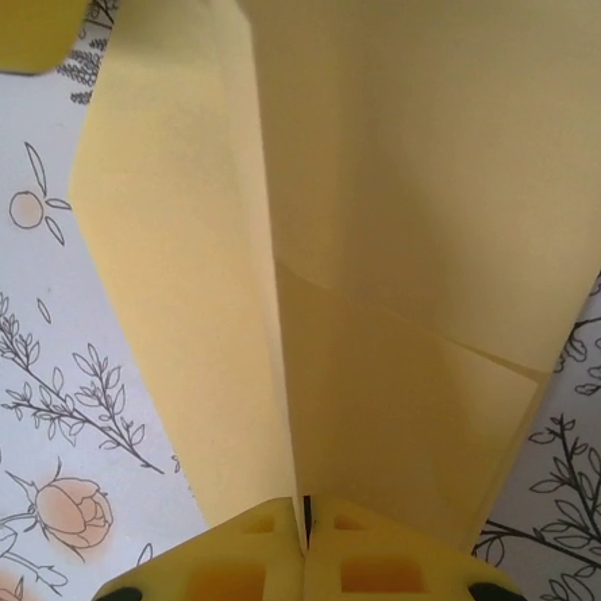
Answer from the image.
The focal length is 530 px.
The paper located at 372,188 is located 60 mm from the end effector's fingertips.
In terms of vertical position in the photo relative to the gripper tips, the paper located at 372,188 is further up.
